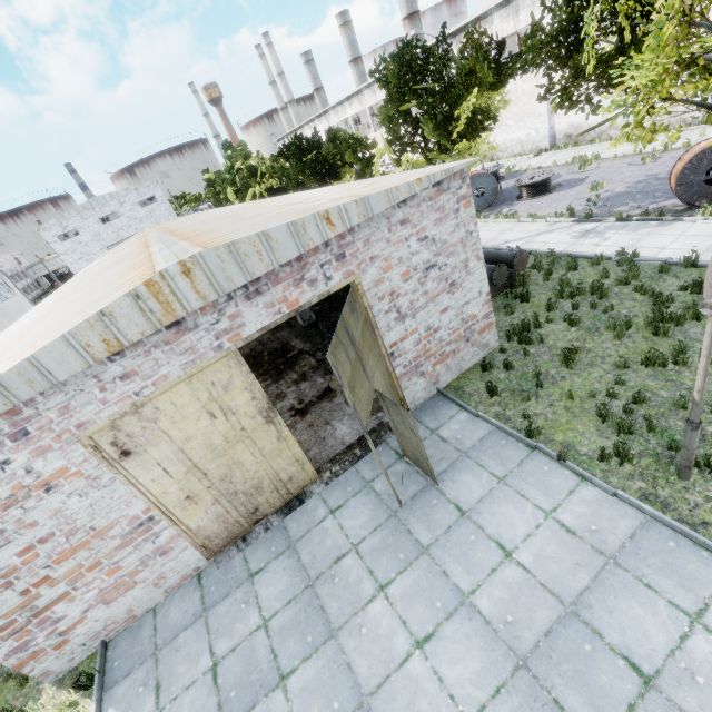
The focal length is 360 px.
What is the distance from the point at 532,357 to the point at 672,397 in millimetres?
3082

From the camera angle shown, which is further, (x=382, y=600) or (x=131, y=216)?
(x=131, y=216)

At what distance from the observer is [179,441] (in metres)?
6.65

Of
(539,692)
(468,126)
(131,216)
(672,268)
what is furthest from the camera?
(131,216)

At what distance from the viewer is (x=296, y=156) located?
21547 millimetres

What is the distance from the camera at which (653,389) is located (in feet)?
24.3

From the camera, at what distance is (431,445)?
8.30m

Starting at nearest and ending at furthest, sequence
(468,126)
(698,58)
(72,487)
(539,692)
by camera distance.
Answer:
(539,692) < (72,487) < (698,58) < (468,126)

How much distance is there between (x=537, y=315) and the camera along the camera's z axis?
1048cm

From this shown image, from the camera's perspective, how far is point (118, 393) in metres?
5.91

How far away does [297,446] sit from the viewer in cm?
800

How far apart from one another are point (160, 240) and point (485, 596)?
1273 cm

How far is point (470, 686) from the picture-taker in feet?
15.7

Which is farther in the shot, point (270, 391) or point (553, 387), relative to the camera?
point (270, 391)

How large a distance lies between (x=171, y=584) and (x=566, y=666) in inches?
286

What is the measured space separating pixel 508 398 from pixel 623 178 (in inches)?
636

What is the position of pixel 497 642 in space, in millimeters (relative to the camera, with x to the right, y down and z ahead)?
(2008, 4055, 5039)

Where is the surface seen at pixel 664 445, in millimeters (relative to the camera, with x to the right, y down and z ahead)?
(5572, 1616, 6426)

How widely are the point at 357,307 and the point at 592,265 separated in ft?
31.2

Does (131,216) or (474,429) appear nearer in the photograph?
(474,429)

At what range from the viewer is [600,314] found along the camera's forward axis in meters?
9.94

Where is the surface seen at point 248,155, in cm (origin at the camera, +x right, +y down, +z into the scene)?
(-1065, -1992, 3531)

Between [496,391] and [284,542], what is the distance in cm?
597
